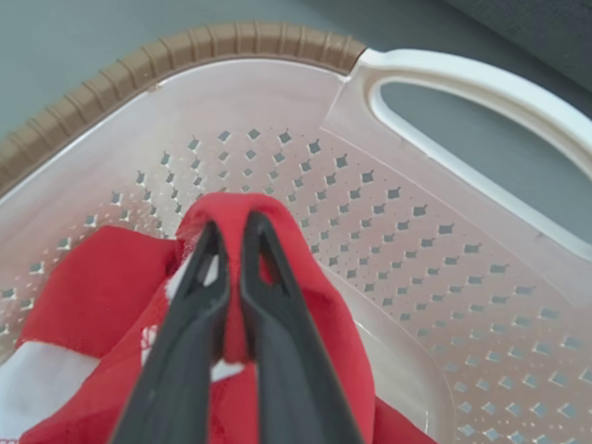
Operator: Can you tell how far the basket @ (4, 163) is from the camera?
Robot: About 123 mm.
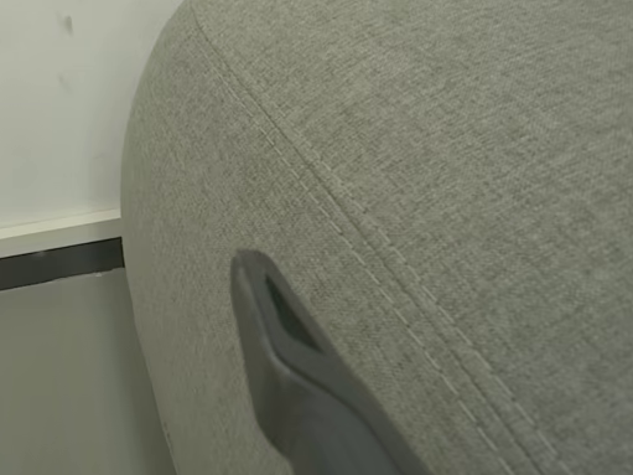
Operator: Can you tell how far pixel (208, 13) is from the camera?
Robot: About 275 mm.
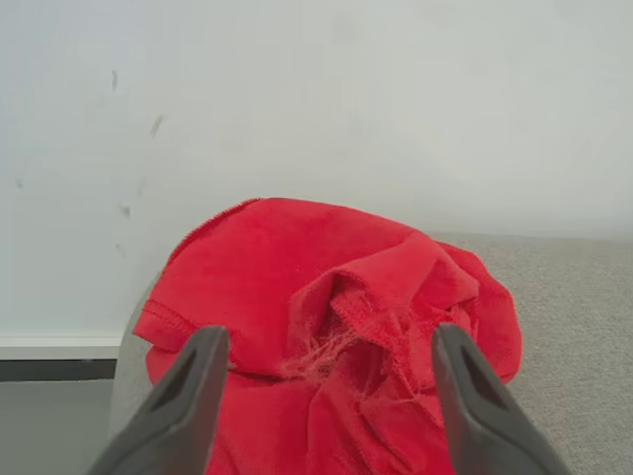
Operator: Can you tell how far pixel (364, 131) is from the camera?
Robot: About 510 mm.
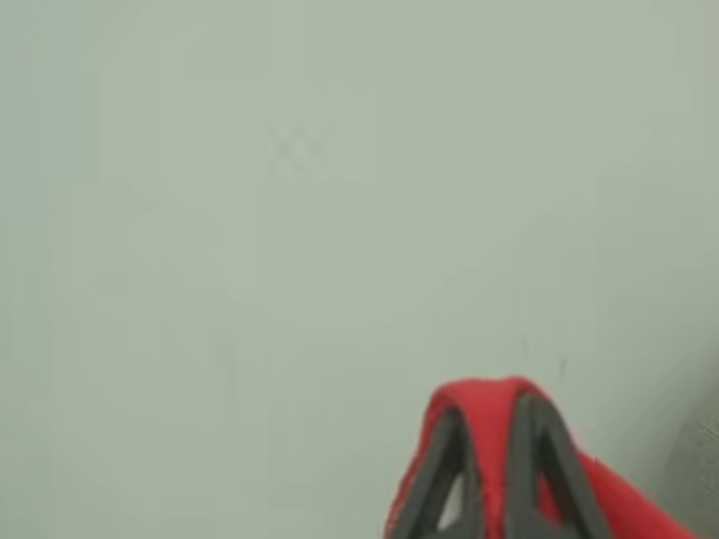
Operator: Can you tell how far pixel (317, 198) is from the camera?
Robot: About 608 mm.
